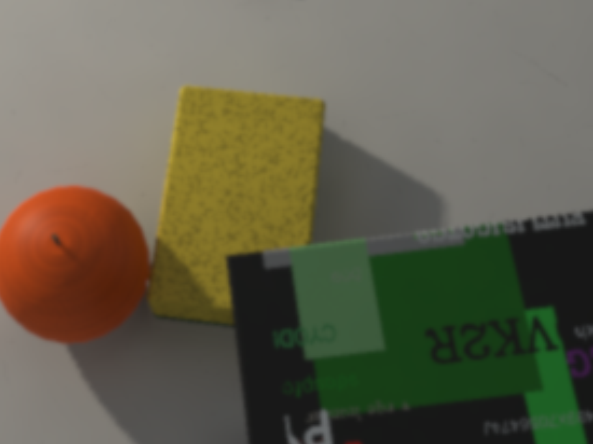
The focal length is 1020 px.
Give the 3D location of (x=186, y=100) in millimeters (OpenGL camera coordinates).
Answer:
(-55, 61, -501)

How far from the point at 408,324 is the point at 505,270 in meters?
0.023

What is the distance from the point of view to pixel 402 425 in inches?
7.94

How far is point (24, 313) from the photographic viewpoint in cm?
44.7

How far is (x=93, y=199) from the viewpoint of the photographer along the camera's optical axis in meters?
0.457

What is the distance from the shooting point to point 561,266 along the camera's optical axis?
21.3 centimetres

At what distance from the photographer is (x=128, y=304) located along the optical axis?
459mm

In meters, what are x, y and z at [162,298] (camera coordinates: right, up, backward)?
(-0.062, -0.035, -0.470)

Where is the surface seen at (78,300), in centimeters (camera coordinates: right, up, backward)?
(-9.5, -3.4, -44.1)

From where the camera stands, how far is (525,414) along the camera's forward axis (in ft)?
0.667

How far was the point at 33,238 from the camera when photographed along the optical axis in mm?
442

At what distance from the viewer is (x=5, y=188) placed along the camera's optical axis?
518mm

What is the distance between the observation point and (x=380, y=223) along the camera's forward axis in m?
0.519
